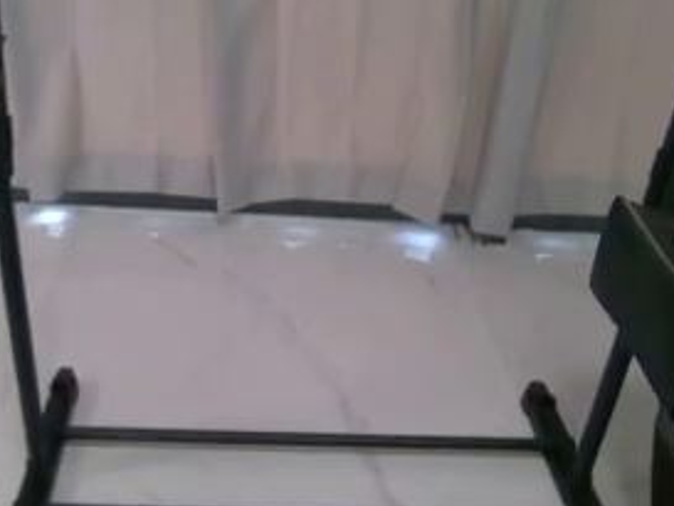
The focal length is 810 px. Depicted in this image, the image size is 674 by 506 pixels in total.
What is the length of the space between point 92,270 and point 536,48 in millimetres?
930

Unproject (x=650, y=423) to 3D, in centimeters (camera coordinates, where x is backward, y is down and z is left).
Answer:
(-124.3, 25.3, -45.8)

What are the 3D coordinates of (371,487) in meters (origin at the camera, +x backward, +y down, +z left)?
(-1.081, 0.314, -0.043)

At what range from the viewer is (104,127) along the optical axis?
5.393ft

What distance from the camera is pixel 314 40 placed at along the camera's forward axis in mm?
1592

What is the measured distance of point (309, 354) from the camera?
1325 millimetres

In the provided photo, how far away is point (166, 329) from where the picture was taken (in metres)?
1.34

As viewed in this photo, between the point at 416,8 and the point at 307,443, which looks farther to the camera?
the point at 416,8

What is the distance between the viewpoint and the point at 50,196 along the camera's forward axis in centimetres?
163.5

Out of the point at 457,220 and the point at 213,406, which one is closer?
the point at 213,406

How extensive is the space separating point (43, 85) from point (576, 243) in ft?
3.80

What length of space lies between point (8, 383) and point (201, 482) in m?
0.36

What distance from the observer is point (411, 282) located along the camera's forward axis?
1.56 metres

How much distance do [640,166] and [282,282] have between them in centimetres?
81.7

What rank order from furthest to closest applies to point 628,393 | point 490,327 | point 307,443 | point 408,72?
point 408,72, point 490,327, point 628,393, point 307,443

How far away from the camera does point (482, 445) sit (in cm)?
116.2

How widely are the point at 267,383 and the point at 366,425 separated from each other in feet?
0.56

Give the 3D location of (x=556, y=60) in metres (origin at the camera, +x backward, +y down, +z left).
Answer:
(-1.638, -0.381, -0.428)

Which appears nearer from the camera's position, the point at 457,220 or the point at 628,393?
the point at 628,393

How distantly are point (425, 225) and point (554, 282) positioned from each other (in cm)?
29.1

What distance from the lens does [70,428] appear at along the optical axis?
108.5 centimetres

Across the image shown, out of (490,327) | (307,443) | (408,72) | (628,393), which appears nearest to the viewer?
(307,443)

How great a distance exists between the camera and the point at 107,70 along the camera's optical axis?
1584 mm
